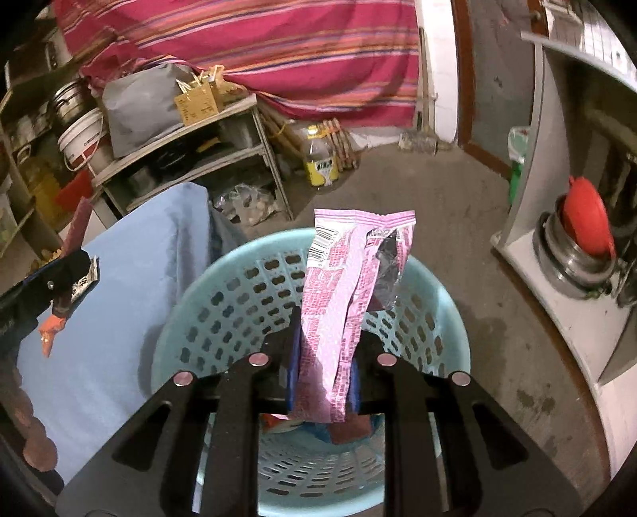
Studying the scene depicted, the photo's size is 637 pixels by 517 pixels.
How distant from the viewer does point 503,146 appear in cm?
97.3

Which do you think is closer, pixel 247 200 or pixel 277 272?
pixel 277 272

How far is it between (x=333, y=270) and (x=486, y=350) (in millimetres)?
715

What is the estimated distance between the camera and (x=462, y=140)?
1253 mm

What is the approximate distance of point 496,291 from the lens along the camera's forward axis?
0.662 meters

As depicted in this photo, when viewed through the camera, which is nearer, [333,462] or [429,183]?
[333,462]

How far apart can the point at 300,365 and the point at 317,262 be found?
46 millimetres

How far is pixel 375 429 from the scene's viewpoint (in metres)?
0.268

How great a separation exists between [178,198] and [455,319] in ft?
1.586

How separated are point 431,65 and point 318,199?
1174 mm

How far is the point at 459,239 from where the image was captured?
2.776 feet

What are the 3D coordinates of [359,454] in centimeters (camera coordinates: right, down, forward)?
(5.1, 24.7, 22.4)

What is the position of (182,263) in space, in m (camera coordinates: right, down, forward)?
(-0.185, 0.014, 0.299)

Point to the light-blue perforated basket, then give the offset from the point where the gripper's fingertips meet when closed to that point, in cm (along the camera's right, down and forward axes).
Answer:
[430,286], offset (8.8, -1.0, 5.0)

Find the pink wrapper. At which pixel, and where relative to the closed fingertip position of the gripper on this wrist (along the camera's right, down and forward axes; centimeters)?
(346, 302), offset (1.0, -1.7, -3.2)

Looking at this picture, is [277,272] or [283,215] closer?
[277,272]

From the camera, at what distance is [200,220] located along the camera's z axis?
390mm

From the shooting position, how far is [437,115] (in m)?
1.313

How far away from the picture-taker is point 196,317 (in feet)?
0.702
